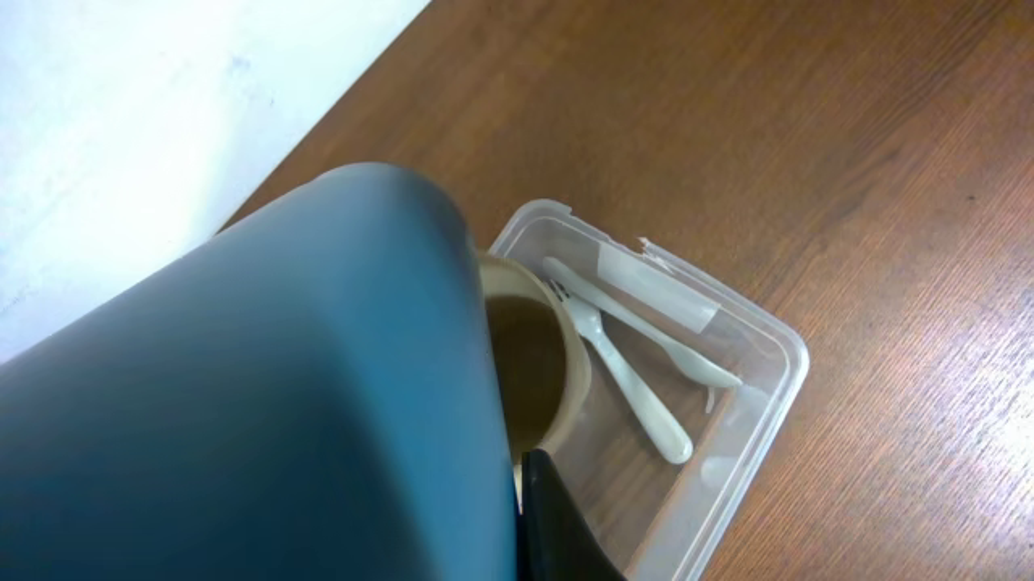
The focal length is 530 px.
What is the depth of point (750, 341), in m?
0.31
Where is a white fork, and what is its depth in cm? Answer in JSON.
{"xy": [666, 433], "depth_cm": 35.8}
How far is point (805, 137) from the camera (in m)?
0.41
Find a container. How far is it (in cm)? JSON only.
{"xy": [658, 507], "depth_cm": 35.5}
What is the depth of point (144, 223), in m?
0.42
